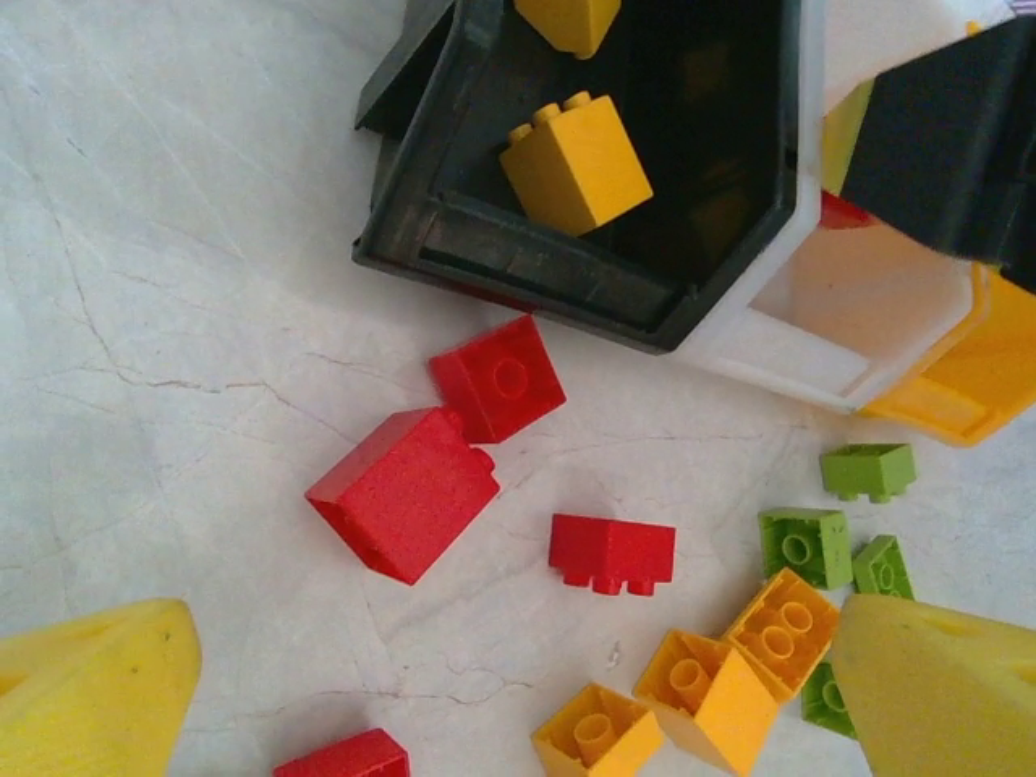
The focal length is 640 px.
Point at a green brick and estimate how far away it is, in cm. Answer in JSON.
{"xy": [803, 541], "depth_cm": 28.0}
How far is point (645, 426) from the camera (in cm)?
26.3
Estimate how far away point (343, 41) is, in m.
0.20
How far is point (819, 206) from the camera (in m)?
0.20
